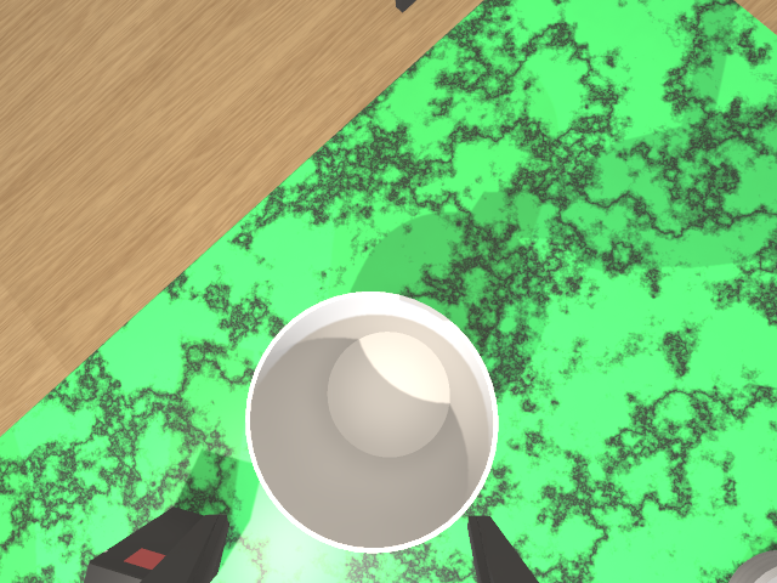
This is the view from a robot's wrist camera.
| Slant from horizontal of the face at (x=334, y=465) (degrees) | 77 degrees |
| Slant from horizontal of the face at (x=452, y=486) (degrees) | 85 degrees |
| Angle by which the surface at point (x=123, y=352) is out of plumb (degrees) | 90 degrees |
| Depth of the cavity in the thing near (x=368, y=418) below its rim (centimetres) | 11 cm |
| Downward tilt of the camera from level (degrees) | 82 degrees |
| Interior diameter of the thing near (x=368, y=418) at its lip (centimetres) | 13 cm |
